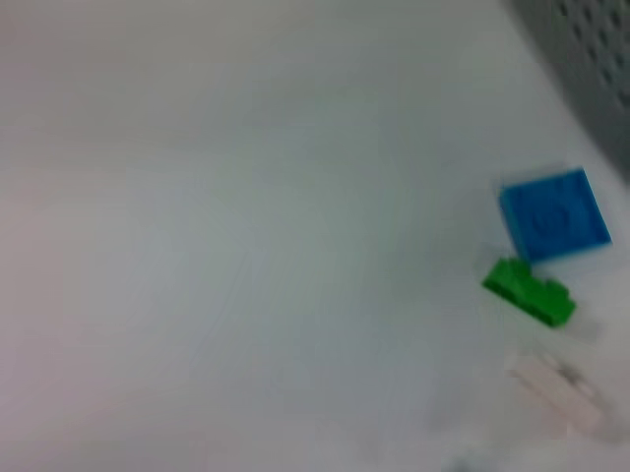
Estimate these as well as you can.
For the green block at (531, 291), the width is 14 millimeters.
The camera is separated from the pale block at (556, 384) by 222 millimeters.
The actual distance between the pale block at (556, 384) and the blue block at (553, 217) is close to 64 millimeters.
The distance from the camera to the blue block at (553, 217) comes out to 235 millimeters.
